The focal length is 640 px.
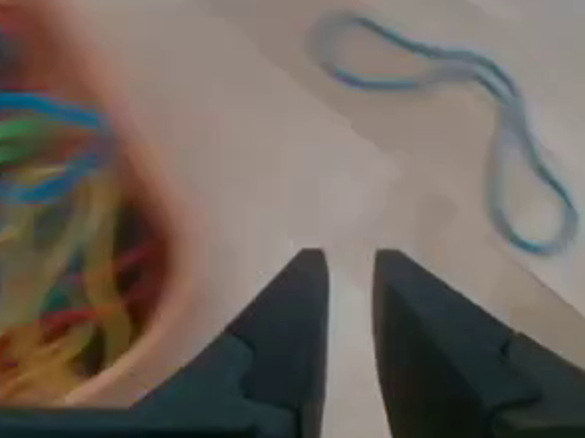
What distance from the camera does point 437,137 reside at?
265 mm

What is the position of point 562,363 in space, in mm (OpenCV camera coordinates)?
(29, 15, 70)

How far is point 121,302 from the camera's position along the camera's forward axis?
233 mm

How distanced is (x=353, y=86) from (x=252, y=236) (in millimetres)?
78

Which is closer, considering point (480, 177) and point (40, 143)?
point (40, 143)

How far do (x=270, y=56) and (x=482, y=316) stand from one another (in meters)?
0.212

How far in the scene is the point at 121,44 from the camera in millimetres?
276

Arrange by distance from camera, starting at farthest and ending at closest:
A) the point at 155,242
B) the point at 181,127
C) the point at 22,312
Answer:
the point at 181,127 → the point at 155,242 → the point at 22,312

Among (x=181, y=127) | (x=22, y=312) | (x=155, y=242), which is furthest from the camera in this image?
(x=181, y=127)

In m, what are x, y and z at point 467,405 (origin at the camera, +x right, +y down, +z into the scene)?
(0.018, 0.019, 0.067)

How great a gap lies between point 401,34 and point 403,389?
0.718 ft

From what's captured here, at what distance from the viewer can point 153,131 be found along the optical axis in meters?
0.264

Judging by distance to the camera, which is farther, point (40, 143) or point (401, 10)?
point (401, 10)

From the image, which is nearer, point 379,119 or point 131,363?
point 131,363

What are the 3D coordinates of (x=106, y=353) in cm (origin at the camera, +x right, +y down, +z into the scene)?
(-6.5, 4.7, 22.7)

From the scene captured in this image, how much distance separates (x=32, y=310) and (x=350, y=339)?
113 millimetres

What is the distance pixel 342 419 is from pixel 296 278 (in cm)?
15.4

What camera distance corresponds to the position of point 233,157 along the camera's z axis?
0.262 m

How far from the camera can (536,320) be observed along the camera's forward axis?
0.803 ft

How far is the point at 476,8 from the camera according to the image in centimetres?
28.3

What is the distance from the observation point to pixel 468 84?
0.272 meters

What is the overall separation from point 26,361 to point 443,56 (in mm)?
203

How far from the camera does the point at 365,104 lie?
269 mm
